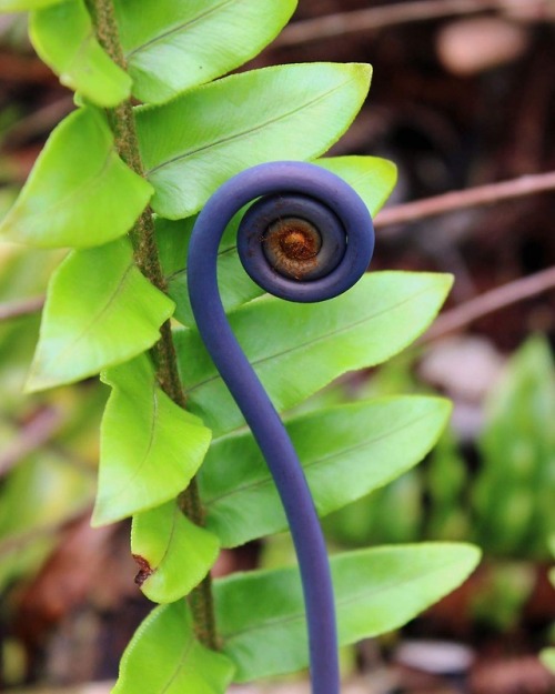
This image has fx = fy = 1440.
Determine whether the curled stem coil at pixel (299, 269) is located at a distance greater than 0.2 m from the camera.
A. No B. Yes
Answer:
B. Yes
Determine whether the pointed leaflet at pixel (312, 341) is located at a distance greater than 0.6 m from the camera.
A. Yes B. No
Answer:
B. No
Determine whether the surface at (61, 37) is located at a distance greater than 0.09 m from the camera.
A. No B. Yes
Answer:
B. Yes
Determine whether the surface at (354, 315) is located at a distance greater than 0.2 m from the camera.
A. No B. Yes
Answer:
B. Yes
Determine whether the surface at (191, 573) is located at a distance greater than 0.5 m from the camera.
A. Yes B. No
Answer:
B. No
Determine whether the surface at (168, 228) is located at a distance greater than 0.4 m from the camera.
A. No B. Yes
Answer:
A. No
